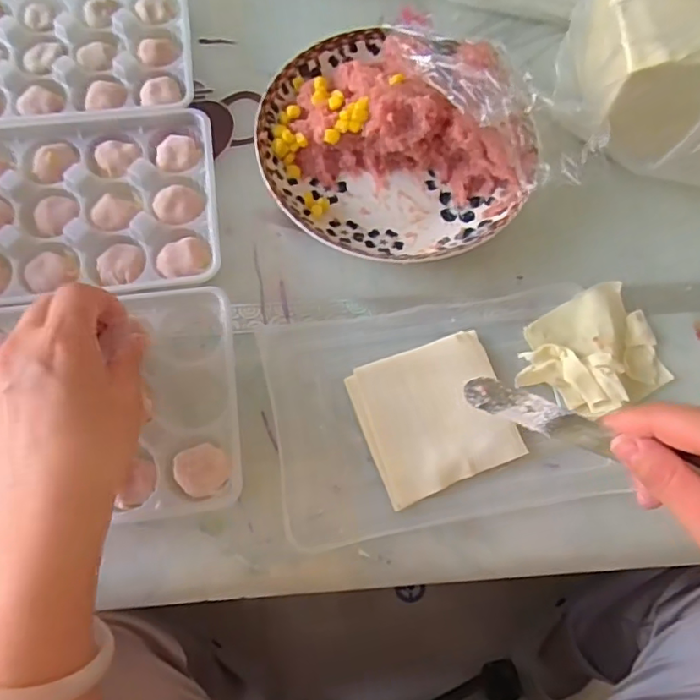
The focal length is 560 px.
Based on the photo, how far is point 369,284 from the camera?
0.393 meters

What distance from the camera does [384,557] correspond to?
334 millimetres

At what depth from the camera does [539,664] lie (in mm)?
683

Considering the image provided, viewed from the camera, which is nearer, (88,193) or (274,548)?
(274,548)

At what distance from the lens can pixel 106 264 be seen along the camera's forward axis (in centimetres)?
36.8

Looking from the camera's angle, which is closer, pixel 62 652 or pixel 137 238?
pixel 62 652

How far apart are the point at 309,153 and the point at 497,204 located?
140 mm

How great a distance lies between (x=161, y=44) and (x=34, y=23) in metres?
0.100

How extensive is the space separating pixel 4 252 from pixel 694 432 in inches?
16.16

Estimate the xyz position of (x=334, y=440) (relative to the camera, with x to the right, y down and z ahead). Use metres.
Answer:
(-0.010, 0.058, 0.355)

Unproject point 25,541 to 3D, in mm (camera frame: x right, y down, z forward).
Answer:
(-140, 82, 241)

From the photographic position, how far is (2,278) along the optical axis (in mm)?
367

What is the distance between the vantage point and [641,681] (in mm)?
430

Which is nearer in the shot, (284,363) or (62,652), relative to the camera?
(62,652)

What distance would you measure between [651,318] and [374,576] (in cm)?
26.3

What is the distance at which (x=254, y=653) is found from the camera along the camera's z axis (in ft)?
2.230

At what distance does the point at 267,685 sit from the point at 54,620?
1.689 ft

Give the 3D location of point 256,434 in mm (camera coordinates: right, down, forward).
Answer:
(-60, 54, 359)

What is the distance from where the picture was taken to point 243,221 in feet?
1.349

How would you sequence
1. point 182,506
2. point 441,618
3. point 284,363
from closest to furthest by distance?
point 182,506, point 284,363, point 441,618

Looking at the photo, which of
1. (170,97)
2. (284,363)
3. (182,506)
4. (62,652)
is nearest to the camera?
(62,652)

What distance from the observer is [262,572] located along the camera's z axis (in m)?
0.327

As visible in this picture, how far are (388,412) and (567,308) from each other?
0.146m
